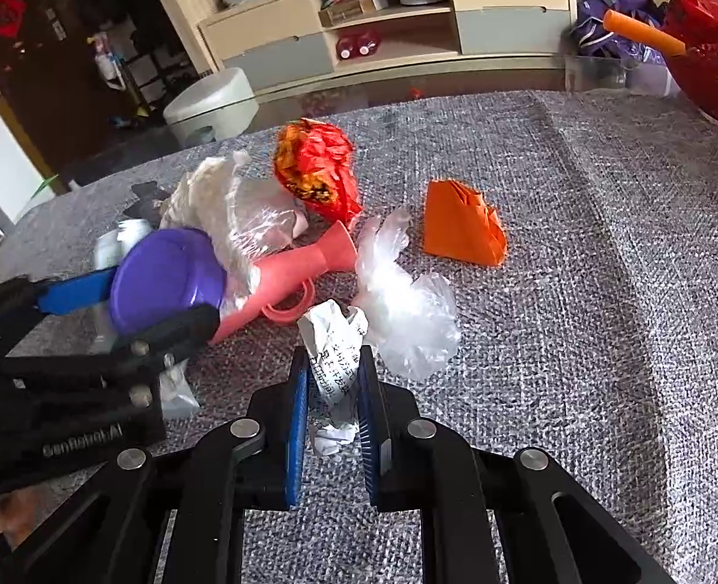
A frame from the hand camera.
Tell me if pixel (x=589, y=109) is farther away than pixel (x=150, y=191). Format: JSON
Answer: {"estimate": true}
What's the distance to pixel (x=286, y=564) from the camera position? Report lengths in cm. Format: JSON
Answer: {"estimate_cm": 11.4}
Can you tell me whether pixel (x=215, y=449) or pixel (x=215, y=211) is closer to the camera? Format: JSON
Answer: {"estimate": "pixel (x=215, y=449)"}
